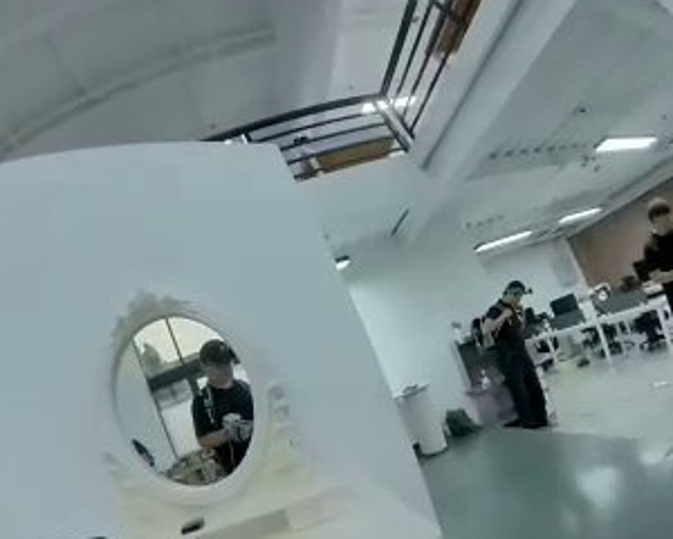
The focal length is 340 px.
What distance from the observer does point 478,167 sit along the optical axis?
11.676ft

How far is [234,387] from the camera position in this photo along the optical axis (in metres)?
0.987

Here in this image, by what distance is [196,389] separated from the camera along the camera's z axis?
97.1 cm

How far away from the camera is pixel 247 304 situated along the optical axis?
1067mm

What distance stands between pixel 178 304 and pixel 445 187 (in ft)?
9.770

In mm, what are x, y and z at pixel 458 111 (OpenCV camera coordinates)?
(950, -1239, 2725)

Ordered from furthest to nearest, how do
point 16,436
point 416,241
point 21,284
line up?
point 416,241 → point 21,284 → point 16,436

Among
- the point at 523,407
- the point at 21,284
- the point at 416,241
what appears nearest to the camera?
the point at 21,284

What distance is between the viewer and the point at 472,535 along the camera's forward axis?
151.5cm

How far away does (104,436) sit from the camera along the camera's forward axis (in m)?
0.798

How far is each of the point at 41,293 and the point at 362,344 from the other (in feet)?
3.780

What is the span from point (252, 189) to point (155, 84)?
4283 mm

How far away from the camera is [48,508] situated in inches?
25.51

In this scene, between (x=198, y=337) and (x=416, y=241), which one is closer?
(x=198, y=337)

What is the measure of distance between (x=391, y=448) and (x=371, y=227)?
10.788ft

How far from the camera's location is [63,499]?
67.7cm

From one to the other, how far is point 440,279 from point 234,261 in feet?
12.020

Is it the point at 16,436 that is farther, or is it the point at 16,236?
the point at 16,236

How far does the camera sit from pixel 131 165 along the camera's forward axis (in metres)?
1.212

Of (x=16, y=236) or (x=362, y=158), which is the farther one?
(x=362, y=158)

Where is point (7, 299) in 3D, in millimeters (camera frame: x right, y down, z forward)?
(-1188, 14, 910)

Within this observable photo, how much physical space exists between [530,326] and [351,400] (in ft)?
17.309

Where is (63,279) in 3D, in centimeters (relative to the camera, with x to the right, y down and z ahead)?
(-94.2, -3.0, 98.1)
